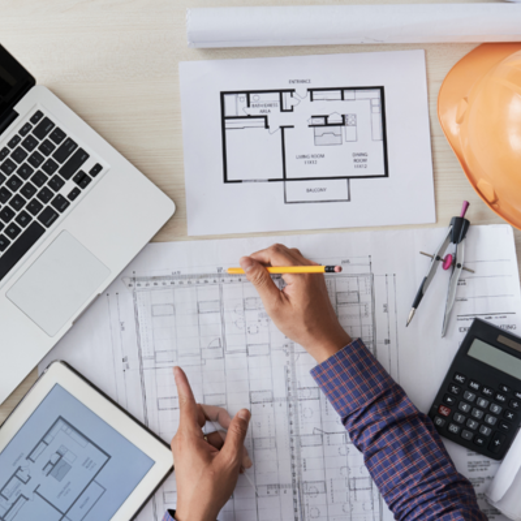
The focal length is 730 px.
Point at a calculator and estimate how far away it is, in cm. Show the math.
Position in the image: (489, 388)
Opposite edges: (461, 446), (515, 335)
Size in pixels = √((515 - 461)² + (446 - 335)²) = 123 px
True size ≈ 14.4 cm
Depth = focal length · true size / size in pixels = 730 · 14.4 / 123 = 85.5 cm
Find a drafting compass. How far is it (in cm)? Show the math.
Position in the image: (446, 263)
Opposite edges: (407, 326), (468, 202)
Size in pixels = √((468 - 407)² + (326 - 202)²) = 138 px
True size ≈ 16.3 cm
Depth = focal length · true size / size in pixels = 730 · 16.3 / 138 = 86.2 cm
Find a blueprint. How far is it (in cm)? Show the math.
Position in the image: (305, 142)
Opposite edges: (185, 147), (427, 137)
Size in pixels = √((427 - 185)² + (147 - 137)²) = 242 px
True size ≈ 29.0 cm
Depth = focal length · true size / size in pixels = 730 · 29.0 / 242 = 87.5 cm
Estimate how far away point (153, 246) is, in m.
0.862
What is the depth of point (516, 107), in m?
0.781
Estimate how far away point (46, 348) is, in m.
0.835
